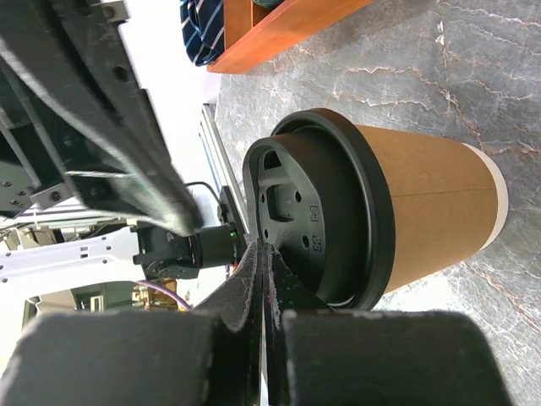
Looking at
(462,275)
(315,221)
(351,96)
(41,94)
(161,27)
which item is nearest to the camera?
(315,221)

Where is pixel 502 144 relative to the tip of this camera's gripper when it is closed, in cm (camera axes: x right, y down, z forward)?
(11.1, -4.9, 0.4)

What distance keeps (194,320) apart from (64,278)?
1.502ft

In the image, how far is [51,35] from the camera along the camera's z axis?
5.75 inches

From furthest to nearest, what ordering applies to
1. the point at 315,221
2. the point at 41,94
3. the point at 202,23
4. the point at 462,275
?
the point at 202,23
the point at 462,275
the point at 41,94
the point at 315,221

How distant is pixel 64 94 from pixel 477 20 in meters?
0.196

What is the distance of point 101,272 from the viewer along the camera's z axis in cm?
42.3

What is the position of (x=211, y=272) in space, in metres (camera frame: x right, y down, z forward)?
(-0.126, 0.152, 0.728)

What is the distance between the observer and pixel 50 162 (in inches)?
7.27

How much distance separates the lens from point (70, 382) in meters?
0.030

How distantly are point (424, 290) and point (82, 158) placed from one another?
0.695ft

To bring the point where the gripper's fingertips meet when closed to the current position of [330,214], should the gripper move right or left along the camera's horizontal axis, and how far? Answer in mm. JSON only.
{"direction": "right", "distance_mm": 21}

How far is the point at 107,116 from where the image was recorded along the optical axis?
14.8 cm

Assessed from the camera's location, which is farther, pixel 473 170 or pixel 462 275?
pixel 462 275

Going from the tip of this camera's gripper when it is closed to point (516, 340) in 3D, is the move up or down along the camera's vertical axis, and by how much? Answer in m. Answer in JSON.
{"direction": "down", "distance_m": 0.044}

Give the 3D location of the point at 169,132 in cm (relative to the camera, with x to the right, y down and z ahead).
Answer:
(-21.4, -15.4, 71.1)

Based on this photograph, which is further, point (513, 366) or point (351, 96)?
point (351, 96)

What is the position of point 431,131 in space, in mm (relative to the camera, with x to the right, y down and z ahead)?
(93, -41, 188)

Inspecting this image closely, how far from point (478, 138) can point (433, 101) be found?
0.035 metres

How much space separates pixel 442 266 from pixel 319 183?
7.2 cm

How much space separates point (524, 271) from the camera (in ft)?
0.489

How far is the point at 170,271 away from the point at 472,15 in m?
0.416

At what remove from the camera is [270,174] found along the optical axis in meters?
0.138

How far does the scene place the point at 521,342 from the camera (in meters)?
0.153

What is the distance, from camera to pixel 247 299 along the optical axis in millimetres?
86

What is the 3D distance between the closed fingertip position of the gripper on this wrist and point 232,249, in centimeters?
35.5

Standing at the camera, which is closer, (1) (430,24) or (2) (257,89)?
(1) (430,24)
